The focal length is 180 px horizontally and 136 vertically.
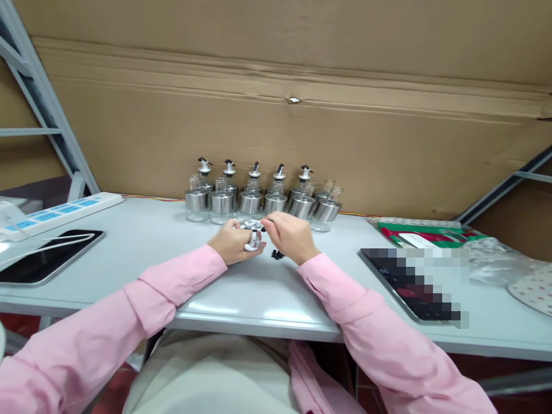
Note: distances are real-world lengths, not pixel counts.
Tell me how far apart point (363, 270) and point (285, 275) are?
16.1cm

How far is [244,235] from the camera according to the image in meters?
0.28

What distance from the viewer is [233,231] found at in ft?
0.96

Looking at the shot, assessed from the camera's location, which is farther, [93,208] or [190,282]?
[93,208]

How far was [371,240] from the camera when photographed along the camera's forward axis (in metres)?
0.48

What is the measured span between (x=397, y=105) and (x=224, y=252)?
52.5 centimetres

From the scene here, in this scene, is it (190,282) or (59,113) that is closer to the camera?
(190,282)

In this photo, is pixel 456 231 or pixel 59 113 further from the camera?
pixel 456 231

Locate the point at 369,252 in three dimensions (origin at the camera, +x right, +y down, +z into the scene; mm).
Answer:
(191, 126, 410)

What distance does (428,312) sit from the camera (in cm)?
30.6

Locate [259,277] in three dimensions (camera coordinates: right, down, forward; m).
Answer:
(-0.031, 0.160, 0.310)

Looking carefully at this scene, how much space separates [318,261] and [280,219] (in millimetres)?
101

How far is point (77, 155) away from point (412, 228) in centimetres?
94.7

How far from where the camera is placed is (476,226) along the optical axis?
0.66 m

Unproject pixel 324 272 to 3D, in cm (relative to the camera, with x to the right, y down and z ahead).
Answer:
(6.7, 12.3, 27.1)

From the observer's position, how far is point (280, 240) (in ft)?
0.89

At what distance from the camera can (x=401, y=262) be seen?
368mm

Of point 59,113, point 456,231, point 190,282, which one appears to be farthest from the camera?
point 456,231

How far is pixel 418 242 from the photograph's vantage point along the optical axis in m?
0.50

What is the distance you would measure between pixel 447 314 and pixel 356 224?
0.929 feet

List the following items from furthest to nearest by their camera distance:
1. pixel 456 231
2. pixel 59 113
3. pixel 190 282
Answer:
pixel 456 231 → pixel 59 113 → pixel 190 282

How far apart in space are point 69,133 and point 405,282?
0.83 metres

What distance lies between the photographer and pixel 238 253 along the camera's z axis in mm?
283
